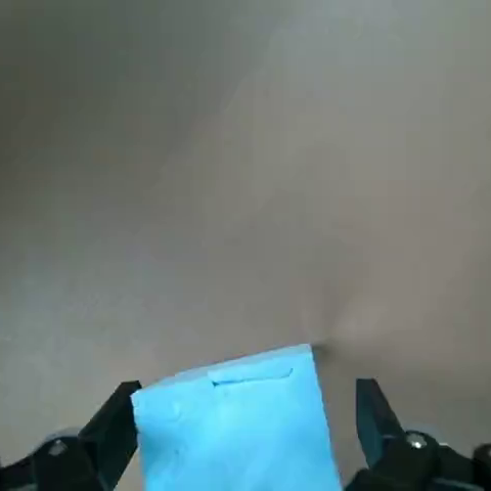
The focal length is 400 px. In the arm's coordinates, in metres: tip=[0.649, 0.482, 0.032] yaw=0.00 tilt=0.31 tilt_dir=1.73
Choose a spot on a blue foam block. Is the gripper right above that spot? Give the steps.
Blue foam block: at (239, 425)
Where the gripper would land: (252, 385)
Offset right in the picture ~ 0.000 m
Offset up in the picture ~ -0.007 m
Picture right, in the arm's axes = (cos(yaw), sin(yaw)) = (cos(0.00), sin(0.00)) = (1.000, 0.000)
Picture up, in the arm's axes = (-sin(yaw), cos(yaw)) = (0.000, 1.000)
Move = offset right * picture right + offset up * picture up = 0.000 * (1.000, 0.000) + (-0.007) * (0.000, 1.000) = (0.000, -0.007) m
Goal = tip + move = (0.649, 0.482) + (0.000, -0.007) = (0.649, 0.475) m
Length of the move = sqrt(0.000**2 + (-0.007)**2) = 0.007 m
Lined up (within 0.02 m)? 0.007 < 0.02, so yes
